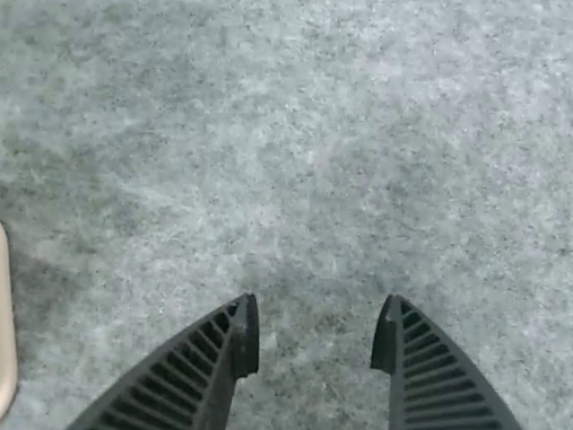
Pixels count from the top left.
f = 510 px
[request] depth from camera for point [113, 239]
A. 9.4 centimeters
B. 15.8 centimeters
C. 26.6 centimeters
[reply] B
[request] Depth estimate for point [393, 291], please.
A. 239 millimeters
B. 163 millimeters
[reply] B
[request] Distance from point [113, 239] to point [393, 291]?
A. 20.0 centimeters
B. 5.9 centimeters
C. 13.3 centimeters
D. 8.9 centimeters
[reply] D
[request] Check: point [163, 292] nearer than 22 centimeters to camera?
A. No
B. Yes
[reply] B
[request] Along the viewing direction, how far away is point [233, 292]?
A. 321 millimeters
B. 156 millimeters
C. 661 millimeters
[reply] B
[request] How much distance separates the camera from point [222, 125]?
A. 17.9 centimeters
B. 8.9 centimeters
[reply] A
